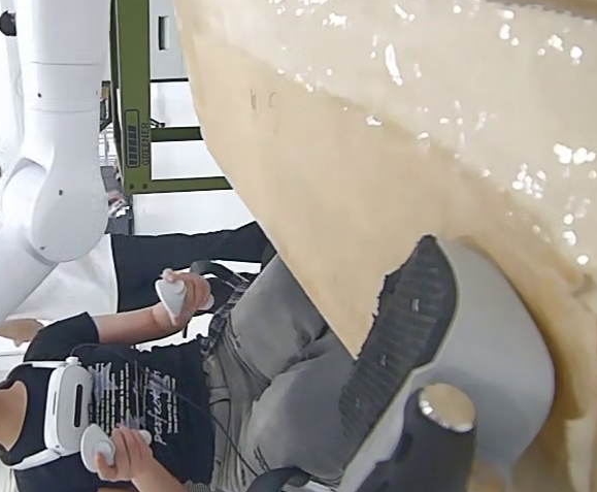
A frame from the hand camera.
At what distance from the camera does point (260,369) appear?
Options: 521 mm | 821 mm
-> 821 mm
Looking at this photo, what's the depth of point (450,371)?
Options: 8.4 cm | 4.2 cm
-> 8.4 cm
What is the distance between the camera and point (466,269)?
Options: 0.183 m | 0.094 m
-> 0.094 m
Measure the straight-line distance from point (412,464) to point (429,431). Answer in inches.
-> 0.2 in
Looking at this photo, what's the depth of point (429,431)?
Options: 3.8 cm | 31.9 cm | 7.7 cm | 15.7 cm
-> 7.7 cm
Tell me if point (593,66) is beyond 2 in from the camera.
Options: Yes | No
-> Yes
